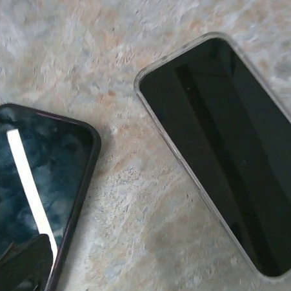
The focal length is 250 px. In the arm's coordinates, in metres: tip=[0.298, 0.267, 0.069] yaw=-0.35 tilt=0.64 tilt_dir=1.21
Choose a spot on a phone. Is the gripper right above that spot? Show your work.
Phone: pixel (244, 155)
Going straight down, the gripper lands at: (173, 230)
Offset right in the image ≈ 0.044 m
Offset up in the image ≈ 0.046 m
Image right, in the arm's axes = (cos(yaw), sin(yaw)) = (cos(-0.35), sin(-0.35)) = (0.939, -0.343)
Image up, in the arm's axes = (-sin(yaw), cos(yaw)) = (0.343, 0.939)
Move = offset right · image right + offset up · image up = 0.044 · (0.939, -0.343) + 0.046 · (0.343, 0.939) = (0.057, 0.028) m
Goal = tip + move = (0.298, 0.267) + (0.057, 0.028) = (0.355, 0.295) m
Length of the move = √(0.057² + 0.028²) = 0.064 m
Lined up (within 0.02 m)? 0.064 ≥ 0.02, so no
